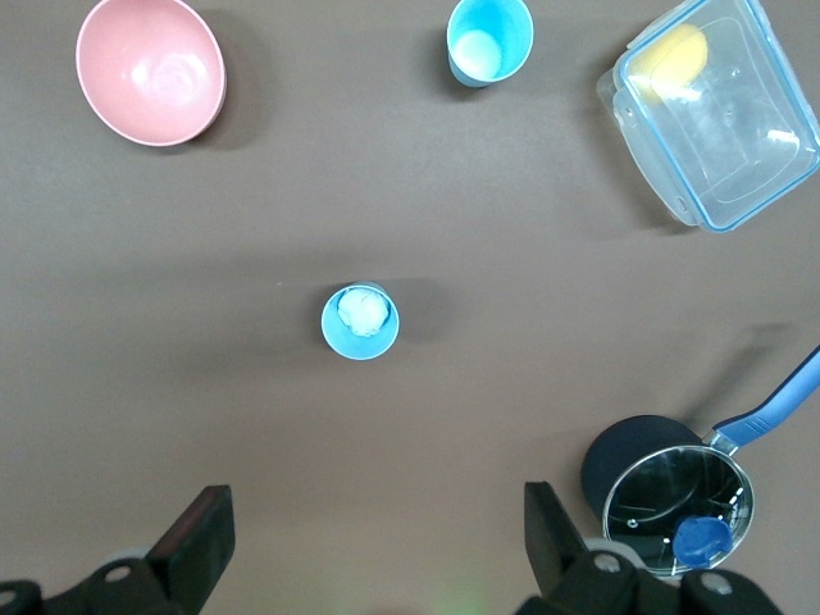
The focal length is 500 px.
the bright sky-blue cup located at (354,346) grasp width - 8.4 centimeters.
